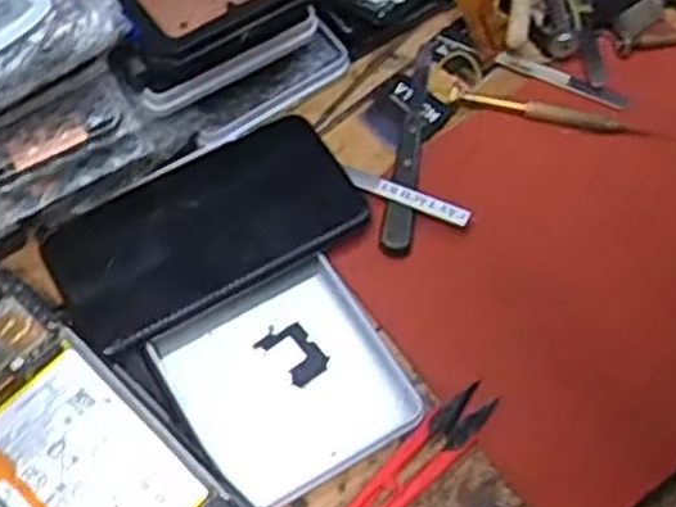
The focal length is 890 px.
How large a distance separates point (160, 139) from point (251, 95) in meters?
0.061

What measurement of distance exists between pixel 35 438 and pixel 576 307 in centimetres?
26.4

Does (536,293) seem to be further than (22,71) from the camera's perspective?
Yes

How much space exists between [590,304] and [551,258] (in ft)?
0.096

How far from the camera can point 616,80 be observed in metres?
0.511

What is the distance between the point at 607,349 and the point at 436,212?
0.106 meters

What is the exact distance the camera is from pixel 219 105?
0.477 meters

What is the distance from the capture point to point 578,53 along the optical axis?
1.680 feet

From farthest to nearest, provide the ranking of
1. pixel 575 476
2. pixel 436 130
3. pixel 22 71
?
1. pixel 436 130
2. pixel 575 476
3. pixel 22 71

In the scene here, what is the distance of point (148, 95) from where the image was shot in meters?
0.438

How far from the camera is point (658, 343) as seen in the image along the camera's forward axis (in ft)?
1.467

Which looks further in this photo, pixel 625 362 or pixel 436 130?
pixel 436 130

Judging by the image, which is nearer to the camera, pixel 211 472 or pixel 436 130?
pixel 211 472

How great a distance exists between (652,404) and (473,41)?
0.218 m

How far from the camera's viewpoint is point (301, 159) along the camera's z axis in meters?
0.461

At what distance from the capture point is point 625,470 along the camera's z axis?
421 millimetres

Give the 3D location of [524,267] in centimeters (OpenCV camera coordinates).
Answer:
(9.3, 0.7, 45.9)

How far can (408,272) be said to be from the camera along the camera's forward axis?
45.8cm

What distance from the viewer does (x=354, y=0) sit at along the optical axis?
47.0 cm

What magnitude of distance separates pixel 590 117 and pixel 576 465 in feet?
0.617

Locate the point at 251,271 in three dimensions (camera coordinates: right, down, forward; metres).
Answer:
(-0.043, 0.009, 0.439)

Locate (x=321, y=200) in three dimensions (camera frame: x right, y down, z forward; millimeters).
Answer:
(-9, -27, 455)

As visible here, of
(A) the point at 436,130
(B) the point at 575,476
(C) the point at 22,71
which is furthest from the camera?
(A) the point at 436,130
